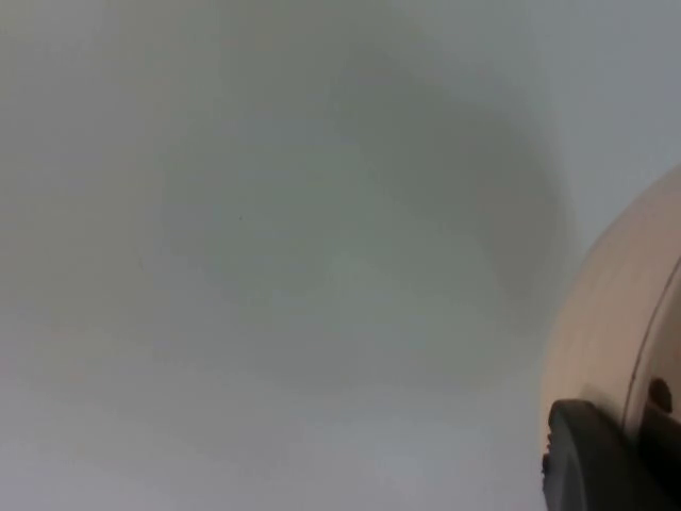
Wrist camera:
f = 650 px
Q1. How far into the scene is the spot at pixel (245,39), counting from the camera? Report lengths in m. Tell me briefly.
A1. I'd estimate 0.23 m.

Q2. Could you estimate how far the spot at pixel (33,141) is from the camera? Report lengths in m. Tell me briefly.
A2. It's roughly 0.21 m from the lens.

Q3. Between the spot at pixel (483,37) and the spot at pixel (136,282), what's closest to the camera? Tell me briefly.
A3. The spot at pixel (136,282) is closest.

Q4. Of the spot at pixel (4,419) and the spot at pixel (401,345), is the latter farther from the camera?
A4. Yes.

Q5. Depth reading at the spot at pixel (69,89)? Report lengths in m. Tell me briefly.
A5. Somewhere near 0.21 m.

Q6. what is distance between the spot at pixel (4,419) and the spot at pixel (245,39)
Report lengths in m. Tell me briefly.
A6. Best guess: 0.15 m.

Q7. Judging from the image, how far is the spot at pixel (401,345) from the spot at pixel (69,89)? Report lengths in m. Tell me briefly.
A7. My estimate is 0.15 m.

